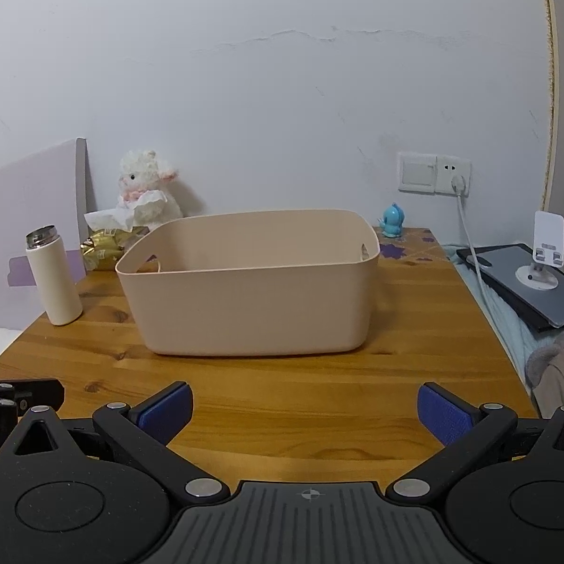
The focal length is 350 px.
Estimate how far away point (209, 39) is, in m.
0.60
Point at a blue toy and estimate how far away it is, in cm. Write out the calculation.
Position in the image: (391, 220)
Opposite edges: (389, 238), (394, 204)
Apparent span = sqrt((394 - 389)^2 + (238 - 204)^2) = 34 px
Physical span ≈ 7.4 cm
Distance = focal length * physical span / apparent span = 350 * 7.4 / 34 = 76.2 cm
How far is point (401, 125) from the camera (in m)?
0.69
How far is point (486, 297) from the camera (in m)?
0.62
